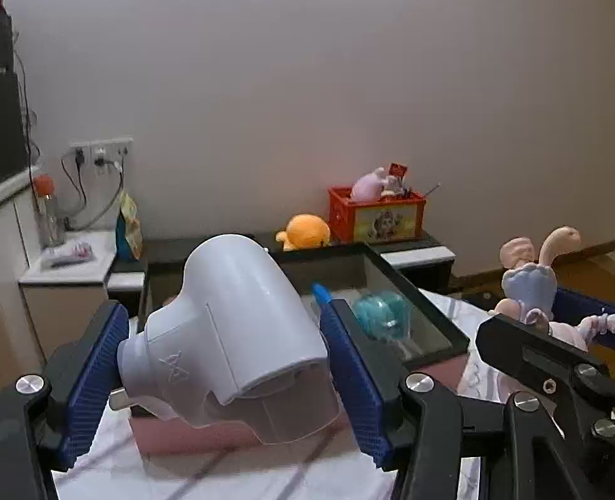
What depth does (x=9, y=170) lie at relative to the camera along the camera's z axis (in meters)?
0.974

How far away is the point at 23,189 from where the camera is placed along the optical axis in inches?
39.95

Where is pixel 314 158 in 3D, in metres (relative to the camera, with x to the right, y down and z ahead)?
(0.032, -0.342, 1.445)

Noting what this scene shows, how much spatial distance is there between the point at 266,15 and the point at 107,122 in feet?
2.276

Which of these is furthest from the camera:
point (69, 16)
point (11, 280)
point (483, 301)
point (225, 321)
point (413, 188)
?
point (483, 301)

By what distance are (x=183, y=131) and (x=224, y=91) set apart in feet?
0.673

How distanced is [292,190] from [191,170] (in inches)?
15.30

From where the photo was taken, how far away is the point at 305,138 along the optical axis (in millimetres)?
1406

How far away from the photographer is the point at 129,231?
1.189 meters

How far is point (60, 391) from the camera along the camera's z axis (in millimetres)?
67

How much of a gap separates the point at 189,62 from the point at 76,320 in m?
0.953

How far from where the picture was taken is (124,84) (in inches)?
45.35

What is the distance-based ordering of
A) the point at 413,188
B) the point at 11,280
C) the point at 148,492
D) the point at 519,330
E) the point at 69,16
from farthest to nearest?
the point at 413,188 → the point at 69,16 → the point at 11,280 → the point at 148,492 → the point at 519,330

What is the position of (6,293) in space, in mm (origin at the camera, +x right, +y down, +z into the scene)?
(-859, 156, 883)

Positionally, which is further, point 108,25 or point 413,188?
point 413,188

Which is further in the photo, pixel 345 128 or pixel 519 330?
pixel 345 128

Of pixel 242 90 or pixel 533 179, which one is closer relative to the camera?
pixel 242 90

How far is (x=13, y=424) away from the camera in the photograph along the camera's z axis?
5.3cm

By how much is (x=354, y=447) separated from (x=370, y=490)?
1.72 inches

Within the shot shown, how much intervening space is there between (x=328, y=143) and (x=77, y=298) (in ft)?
3.399

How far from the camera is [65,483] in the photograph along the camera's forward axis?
0.205 metres

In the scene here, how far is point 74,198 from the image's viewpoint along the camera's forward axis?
124.5 centimetres

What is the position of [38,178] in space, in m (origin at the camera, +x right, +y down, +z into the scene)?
(-0.914, -0.231, 1.084)
